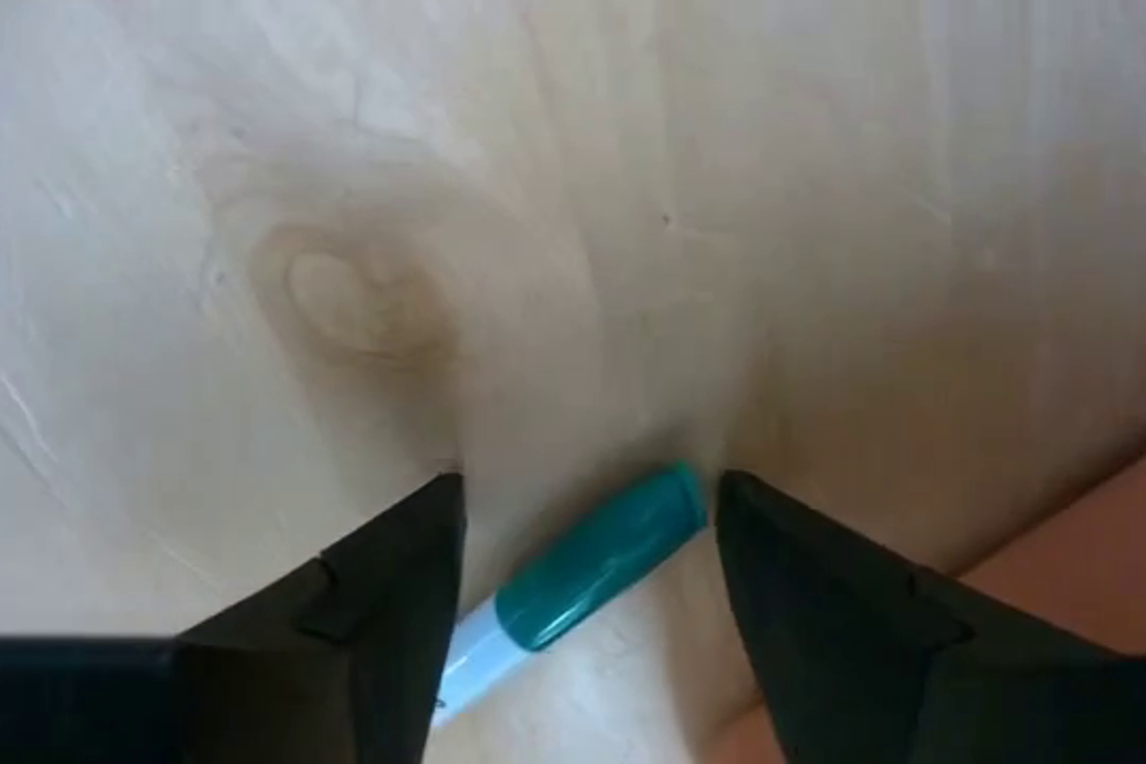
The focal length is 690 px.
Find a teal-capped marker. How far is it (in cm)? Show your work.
Position in the image: (595, 561)
Opposite edges: (533, 556), (581, 621)
Size in pixels = √((581 − 533)² + (621 − 556)²) = 81 px
Real size ≈ 1.2 cm
Depth = focal length × real size / size in pixels = 690 × 1.2 / 81 = 10.2 cm
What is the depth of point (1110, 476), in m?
0.106
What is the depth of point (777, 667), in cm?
8.5
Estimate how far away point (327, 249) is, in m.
0.094
